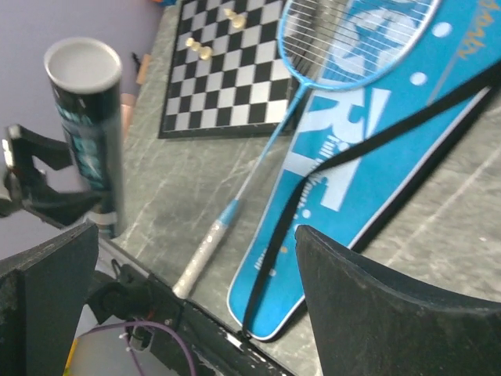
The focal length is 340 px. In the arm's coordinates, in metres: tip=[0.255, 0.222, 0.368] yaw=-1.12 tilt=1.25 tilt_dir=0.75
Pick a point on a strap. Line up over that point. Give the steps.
Strap: pixel (495, 74)
Going straight down, the gripper lands at: (402, 258)
Offset right in the picture ≈ 0.121 m
Offset up in the picture ≈ 0.192 m
Picture right, in the arm's axes = (cos(yaw), sin(yaw)) = (cos(-1.12), sin(-1.12)) = (0.436, -0.900)
Picture up, in the arm's axes = (-sin(yaw), cos(yaw)) = (0.900, 0.436)
Move = offset right · picture right + offset up · picture up = 0.121 · (0.436, -0.900) + 0.192 · (0.900, 0.436) = (0.226, -0.025) m
New position = tip + move = (0.255, 0.222) + (0.226, -0.025) = (0.481, 0.197) m
Distance to move = √(0.226² + (-0.025)²) = 0.227 m
Lined up before the move (within 0.02 m)? 0.227 ≥ 0.02, so no
